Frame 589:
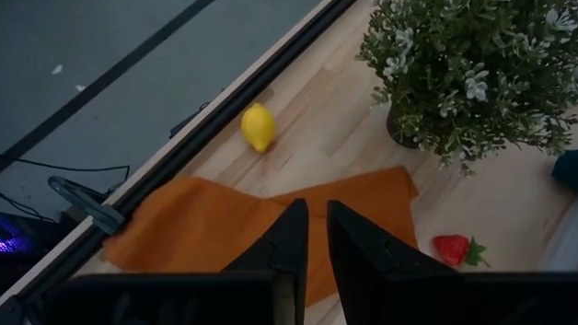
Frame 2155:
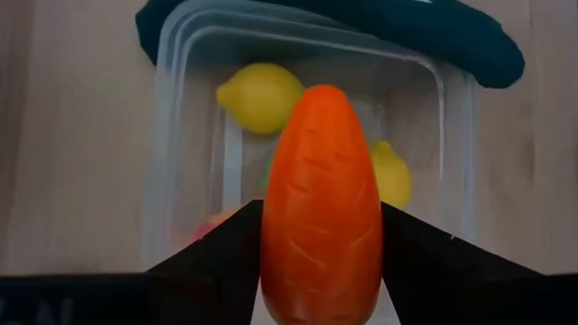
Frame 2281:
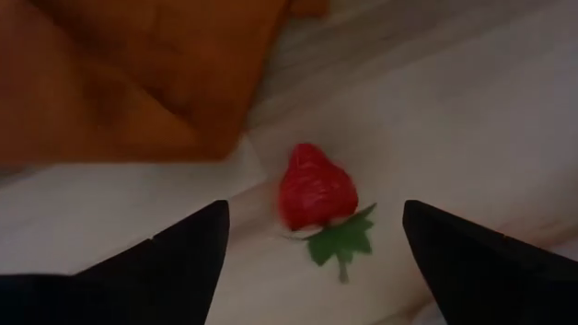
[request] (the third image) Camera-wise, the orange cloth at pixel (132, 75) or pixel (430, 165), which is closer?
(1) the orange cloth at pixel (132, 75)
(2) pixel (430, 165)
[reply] (1)
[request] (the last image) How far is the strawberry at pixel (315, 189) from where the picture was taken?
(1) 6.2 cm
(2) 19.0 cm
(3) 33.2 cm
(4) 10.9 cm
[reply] (4)
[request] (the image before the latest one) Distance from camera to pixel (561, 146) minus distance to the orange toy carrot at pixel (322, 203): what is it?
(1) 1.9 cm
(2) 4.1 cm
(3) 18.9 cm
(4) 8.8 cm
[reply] (3)
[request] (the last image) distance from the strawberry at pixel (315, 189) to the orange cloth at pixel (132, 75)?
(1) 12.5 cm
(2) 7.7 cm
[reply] (2)
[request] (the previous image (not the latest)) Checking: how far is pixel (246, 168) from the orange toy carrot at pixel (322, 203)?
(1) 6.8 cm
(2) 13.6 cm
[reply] (2)
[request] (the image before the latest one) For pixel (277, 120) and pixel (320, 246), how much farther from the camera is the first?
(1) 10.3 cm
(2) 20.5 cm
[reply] (1)
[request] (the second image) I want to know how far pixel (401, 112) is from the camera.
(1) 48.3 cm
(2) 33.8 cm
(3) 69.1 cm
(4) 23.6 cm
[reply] (4)
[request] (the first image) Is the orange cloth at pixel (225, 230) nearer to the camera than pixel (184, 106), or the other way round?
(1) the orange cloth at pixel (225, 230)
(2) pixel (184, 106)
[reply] (1)
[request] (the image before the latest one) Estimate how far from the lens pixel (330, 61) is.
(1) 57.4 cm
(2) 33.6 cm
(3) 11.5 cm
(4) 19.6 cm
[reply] (4)
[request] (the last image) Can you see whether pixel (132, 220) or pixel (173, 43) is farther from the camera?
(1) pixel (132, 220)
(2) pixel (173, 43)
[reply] (1)
